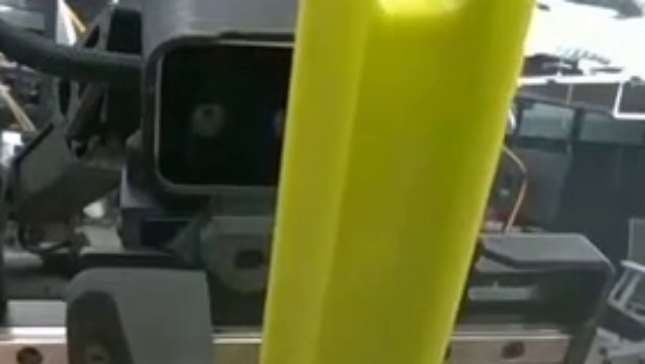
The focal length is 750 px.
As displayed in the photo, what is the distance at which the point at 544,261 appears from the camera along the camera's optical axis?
7.78 inches

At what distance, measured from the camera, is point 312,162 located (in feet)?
0.239

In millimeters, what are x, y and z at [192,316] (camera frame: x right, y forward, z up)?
(-28, 157, -29)

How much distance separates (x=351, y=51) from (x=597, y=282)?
158 mm

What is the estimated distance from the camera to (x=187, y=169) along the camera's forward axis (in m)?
0.186

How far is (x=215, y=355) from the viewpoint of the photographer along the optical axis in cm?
15.6

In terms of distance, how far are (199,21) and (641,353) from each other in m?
6.301

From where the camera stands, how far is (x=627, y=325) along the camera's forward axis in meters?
5.785

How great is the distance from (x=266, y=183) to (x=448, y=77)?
12.8 cm

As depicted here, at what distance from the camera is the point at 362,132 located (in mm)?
71

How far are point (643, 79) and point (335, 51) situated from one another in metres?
5.992

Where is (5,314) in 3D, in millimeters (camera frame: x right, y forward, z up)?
(-78, 174, -32)

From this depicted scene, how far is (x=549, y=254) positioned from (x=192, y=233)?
93 millimetres

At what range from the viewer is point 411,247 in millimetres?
75

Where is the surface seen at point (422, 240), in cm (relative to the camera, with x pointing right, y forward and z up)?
(1.0, 7.5, -0.6)

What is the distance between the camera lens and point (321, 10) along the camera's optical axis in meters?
0.067

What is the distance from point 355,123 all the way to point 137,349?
9.8 centimetres

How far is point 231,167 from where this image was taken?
18.8cm
